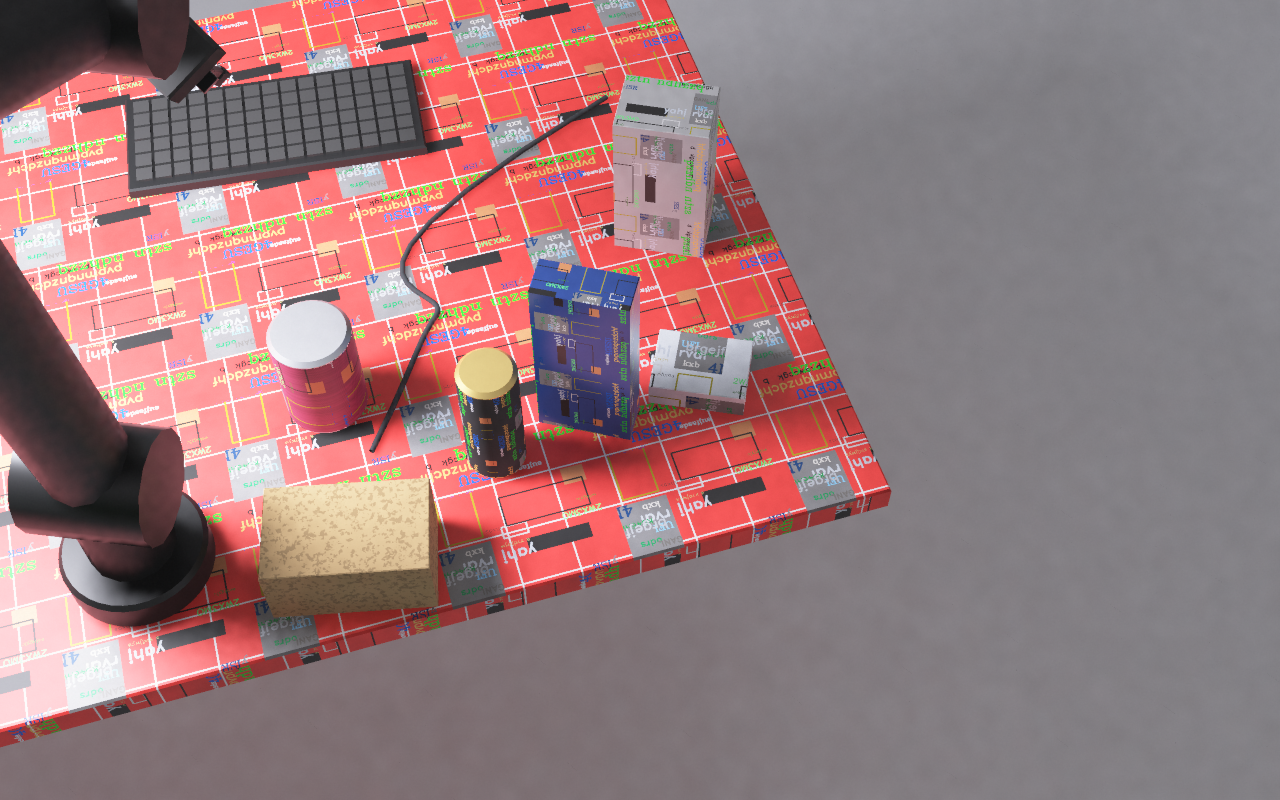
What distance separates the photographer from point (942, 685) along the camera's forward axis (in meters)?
2.33

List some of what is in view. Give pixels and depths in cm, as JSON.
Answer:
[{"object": "box", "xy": [664, 164], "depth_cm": 146.9}]

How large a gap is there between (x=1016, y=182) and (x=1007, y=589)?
0.83 metres

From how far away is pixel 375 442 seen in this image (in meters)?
1.44

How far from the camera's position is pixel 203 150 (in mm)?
1626

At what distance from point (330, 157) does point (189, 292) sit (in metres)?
0.20

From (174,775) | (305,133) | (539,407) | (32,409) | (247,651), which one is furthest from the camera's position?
(174,775)

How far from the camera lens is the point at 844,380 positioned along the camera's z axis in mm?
2632

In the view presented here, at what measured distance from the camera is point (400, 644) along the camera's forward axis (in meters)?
2.36

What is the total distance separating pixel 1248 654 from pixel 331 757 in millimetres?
1347

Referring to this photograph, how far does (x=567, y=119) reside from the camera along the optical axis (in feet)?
5.47

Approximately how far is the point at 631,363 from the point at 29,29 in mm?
564

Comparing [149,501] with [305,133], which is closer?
[149,501]

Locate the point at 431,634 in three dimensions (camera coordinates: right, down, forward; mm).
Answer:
(-310, 349, 2373)

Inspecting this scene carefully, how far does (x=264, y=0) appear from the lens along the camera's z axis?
313.5cm

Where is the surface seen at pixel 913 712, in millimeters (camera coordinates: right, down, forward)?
(395, 452, 2307)

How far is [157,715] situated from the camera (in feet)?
7.55

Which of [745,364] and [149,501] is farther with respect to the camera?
[745,364]
